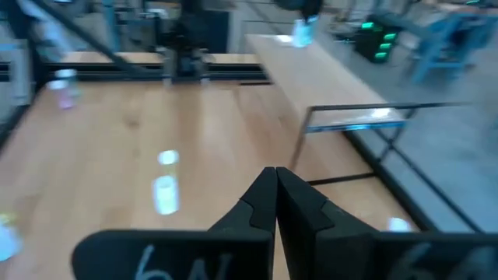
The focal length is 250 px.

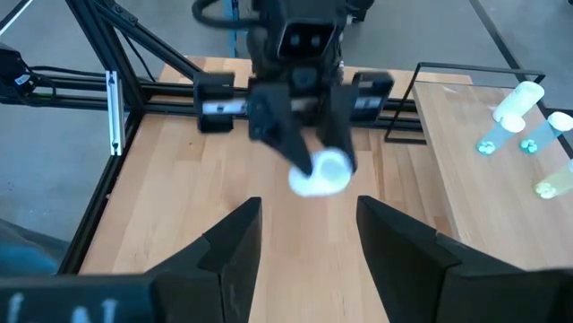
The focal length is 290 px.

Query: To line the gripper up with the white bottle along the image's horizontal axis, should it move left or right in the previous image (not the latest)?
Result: Left.
